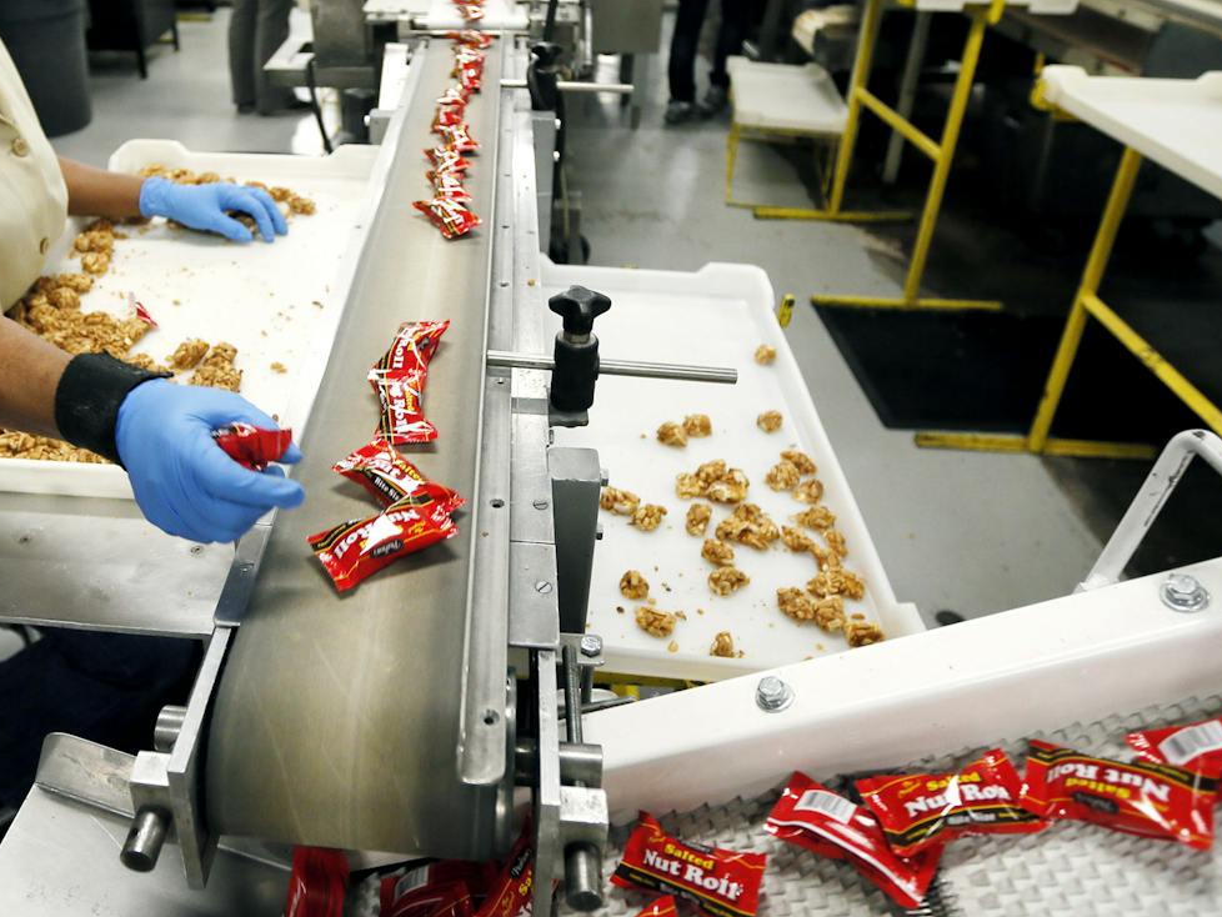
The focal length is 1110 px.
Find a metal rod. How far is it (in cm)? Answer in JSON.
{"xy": [620, 367], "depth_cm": 84.6}
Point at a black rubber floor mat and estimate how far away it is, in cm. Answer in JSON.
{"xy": [997, 372], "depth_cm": 226.0}
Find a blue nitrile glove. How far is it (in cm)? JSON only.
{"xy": [196, 461], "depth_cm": 73.9}
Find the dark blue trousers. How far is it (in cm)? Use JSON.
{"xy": [65, 700], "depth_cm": 105.2}
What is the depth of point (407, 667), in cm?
67.9
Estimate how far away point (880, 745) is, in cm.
76.3
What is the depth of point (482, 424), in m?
0.850
